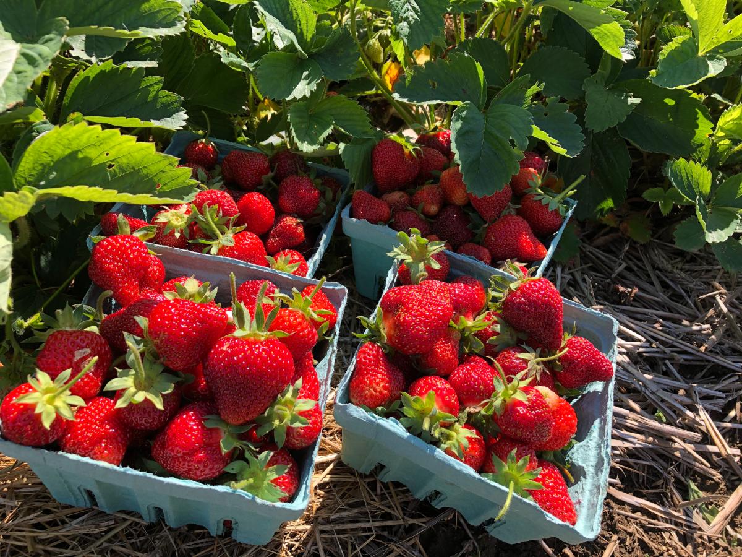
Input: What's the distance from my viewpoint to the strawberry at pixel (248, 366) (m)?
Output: 0.424 metres
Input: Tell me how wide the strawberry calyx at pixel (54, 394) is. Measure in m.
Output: 0.037 metres
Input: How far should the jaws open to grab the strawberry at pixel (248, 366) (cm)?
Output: 4.1 centimetres
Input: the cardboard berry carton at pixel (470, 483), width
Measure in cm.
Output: 14.2 centimetres
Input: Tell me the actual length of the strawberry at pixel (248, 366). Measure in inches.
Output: 2.5 inches
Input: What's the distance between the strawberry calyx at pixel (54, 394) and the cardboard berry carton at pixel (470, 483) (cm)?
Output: 20.0 centimetres
